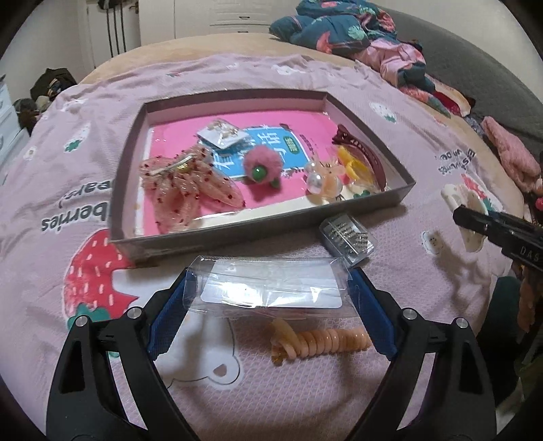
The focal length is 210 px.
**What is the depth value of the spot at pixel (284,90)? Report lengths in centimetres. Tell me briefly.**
From the viewpoint of this photo, the spot at pixel (284,90) is 29.2cm away.

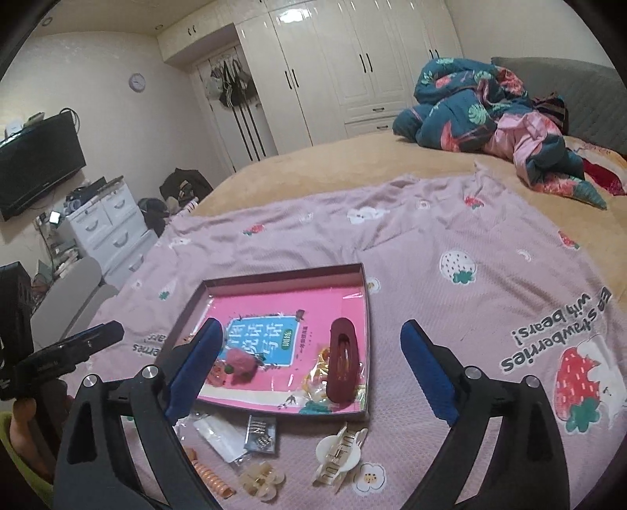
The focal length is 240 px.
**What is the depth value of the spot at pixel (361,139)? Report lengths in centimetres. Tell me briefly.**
From the viewpoint of this photo, the spot at pixel (361,139) is 141.7cm away.

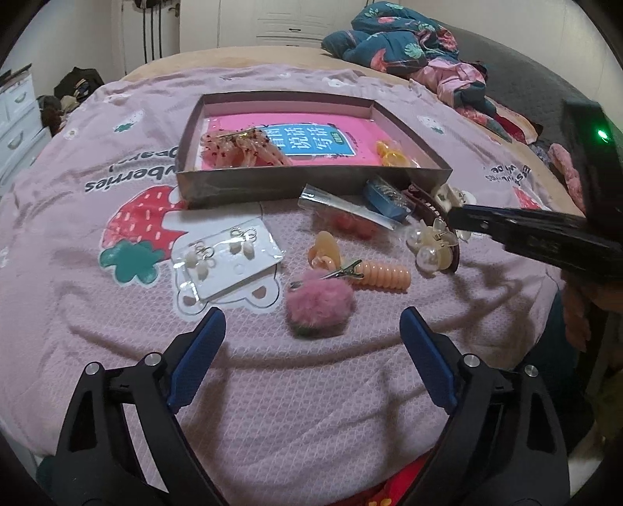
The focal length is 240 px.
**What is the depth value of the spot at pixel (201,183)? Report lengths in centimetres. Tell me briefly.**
From the viewpoint of this photo, the spot at pixel (201,183) is 17.7cm away.

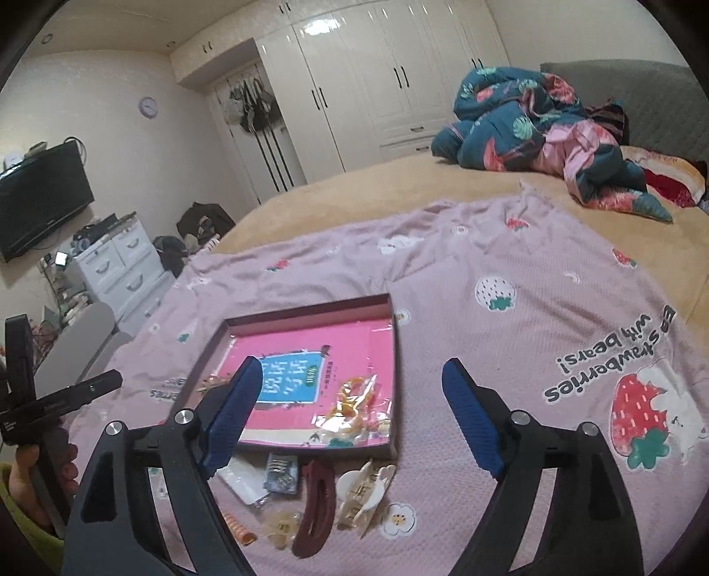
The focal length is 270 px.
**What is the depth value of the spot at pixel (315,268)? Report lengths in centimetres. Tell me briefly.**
From the viewpoint of this photo, the spot at pixel (315,268) is 57.1cm away.

